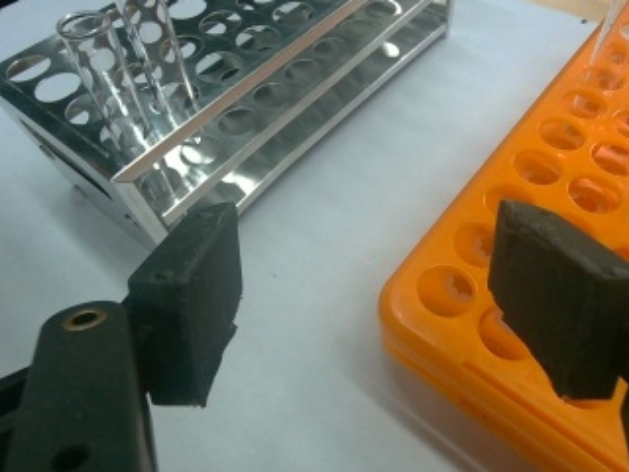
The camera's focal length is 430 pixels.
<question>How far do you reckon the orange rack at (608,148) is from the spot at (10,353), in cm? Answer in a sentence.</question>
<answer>Going straight from the orange rack at (608,148) to the spot at (10,353) covers 27.0 cm.</answer>
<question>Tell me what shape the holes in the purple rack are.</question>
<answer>The rack is orange; its holes are round.</answer>
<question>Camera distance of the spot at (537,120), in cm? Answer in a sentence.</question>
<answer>In this image, the depth of the spot at (537,120) is roughly 17.5 cm.</answer>
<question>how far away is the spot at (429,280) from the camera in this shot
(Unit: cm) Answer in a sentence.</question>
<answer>Relative to the camera, the spot at (429,280) sits at a depth of 14.2 cm.</answer>
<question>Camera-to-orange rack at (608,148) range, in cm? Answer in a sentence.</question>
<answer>Looking through the camera, the orange rack at (608,148) is about 16.5 cm away.</answer>
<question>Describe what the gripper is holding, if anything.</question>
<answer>The gripper's jaws are open and nothing is held between them.</answer>
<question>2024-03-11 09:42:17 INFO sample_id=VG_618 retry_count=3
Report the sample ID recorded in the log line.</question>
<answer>The sample ID in the log line is VG_618.</answer>
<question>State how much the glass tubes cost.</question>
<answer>The photo can't show what the glass tubes cost.</answer>
